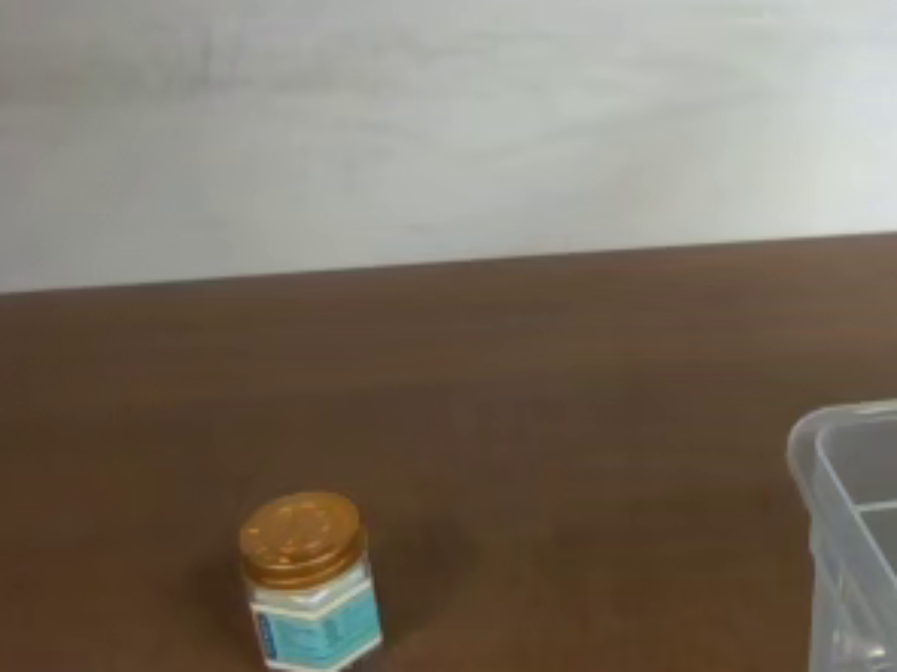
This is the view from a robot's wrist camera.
Input: To centre the gold lid in a zoomed-in view, which direction should the view window pan, right or left?
Output: Left
Input: To drop the gold lid out of the shot soonest, which way should the camera pan, left or right?
Output: Right
